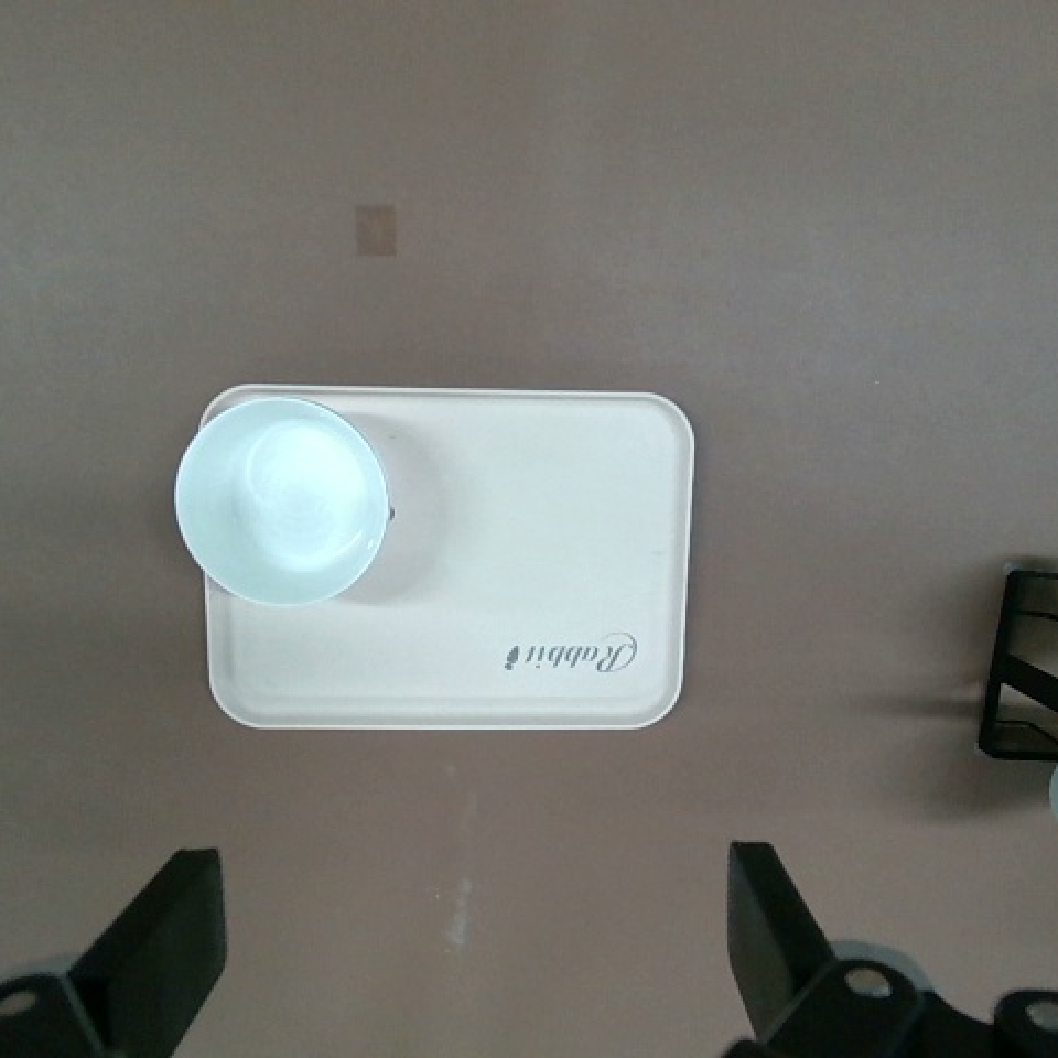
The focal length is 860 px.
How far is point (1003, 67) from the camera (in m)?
0.517
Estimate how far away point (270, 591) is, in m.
0.500
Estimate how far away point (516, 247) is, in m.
0.520
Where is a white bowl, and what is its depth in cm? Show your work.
Pixel: (278, 486)
Opposite edges: (175, 501), (389, 501)
Apparent span = 389 - 175 = 214 px
True span: about 11.9 cm
Depth = focal length * true span / apparent span = 860 * 11.9 / 214 = 47.8 cm
